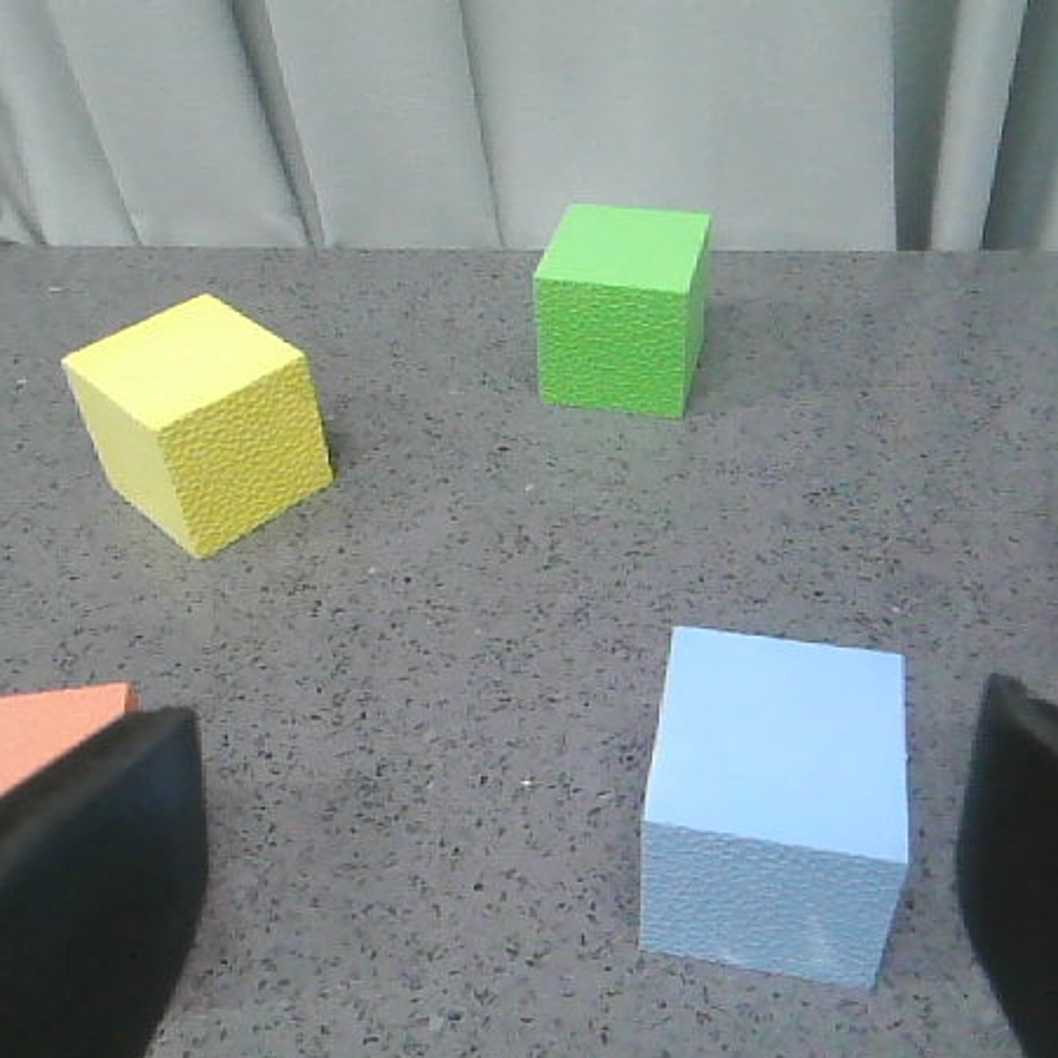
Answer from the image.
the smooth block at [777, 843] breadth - 2.3 inches
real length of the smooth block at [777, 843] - 3.3 inches
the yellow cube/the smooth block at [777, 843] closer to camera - the smooth block
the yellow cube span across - 3.4 inches
